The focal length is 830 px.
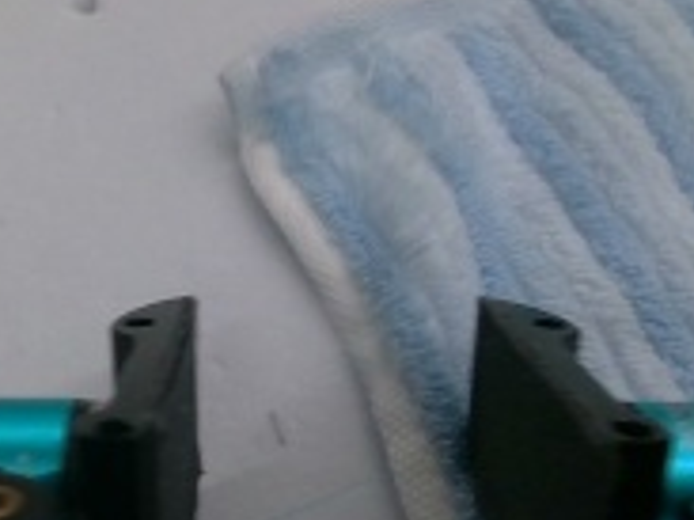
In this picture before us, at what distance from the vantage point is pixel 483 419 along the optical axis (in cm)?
9.6

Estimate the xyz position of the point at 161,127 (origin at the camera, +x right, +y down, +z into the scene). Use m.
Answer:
(-0.034, -0.024, 0.149)

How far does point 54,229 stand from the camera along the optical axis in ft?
0.442

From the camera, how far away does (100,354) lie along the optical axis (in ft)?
0.397

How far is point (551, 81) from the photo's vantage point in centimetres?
15.7

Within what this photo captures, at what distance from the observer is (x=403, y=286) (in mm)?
130

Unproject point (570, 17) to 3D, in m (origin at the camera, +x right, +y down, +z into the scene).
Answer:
(0.042, -0.046, 0.167)

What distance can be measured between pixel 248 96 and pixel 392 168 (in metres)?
0.031

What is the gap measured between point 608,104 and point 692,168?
19 mm

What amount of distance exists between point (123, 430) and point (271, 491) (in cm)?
4.4

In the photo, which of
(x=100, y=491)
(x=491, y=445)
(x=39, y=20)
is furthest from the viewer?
(x=39, y=20)

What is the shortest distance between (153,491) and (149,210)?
0.075m

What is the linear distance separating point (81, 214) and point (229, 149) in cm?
2.8

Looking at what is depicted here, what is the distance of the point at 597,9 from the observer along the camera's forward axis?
16.8 cm

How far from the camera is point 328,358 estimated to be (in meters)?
0.122

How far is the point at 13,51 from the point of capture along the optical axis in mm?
161

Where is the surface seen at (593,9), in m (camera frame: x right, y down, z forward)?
(0.047, -0.048, 0.168)

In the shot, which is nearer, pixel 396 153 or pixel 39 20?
pixel 396 153

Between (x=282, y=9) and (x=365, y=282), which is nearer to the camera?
(x=365, y=282)

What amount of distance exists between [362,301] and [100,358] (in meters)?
0.041

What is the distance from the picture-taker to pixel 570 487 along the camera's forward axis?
76 mm

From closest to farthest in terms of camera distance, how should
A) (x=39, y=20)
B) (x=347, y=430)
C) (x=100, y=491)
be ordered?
(x=100, y=491), (x=347, y=430), (x=39, y=20)

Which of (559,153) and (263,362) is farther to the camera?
(559,153)
